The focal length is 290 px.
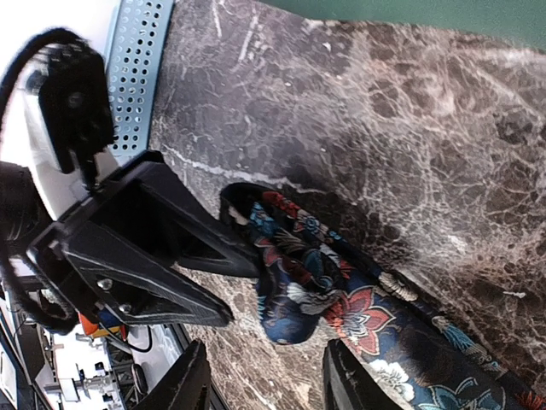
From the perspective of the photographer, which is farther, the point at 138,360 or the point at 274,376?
the point at 138,360

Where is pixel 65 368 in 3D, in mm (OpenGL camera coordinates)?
(-2252, -1834, -2407)

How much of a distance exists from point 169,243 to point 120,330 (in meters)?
0.794

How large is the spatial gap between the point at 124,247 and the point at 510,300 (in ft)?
0.498

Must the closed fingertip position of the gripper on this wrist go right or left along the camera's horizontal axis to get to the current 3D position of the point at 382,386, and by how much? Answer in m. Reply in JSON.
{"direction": "right", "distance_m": 0.055}

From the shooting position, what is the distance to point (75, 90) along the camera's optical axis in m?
0.093

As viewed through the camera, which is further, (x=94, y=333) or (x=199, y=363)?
(x=94, y=333)

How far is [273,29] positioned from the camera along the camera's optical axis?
0.566 feet

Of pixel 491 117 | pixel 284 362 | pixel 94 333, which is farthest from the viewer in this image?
pixel 94 333

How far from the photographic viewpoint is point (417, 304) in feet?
0.330

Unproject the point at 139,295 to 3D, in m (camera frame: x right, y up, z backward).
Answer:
(-0.068, -0.049, -0.143)

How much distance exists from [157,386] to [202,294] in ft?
0.163

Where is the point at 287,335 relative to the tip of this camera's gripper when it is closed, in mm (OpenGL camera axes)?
(8, 0, -15)

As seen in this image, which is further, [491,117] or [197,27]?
[197,27]

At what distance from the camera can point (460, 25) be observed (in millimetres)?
72

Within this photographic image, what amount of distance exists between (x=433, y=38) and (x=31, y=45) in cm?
16.3

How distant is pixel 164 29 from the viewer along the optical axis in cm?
36.6

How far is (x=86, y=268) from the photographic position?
0.113m

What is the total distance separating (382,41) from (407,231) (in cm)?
8.5

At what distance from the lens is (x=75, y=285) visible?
0.433ft

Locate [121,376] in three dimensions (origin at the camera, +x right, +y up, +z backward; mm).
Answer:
(-1691, -2008, -2759)

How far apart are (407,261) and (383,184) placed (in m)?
0.034

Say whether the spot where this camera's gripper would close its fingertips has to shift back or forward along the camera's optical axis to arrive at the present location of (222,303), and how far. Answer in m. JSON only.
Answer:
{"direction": "forward", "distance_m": 0.020}

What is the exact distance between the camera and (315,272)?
0.399 feet

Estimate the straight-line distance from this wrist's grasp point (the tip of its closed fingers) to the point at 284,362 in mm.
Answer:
97

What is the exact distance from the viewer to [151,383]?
0.571 m

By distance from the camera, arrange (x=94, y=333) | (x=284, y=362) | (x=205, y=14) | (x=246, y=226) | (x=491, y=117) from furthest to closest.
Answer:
(x=94, y=333), (x=205, y=14), (x=284, y=362), (x=246, y=226), (x=491, y=117)
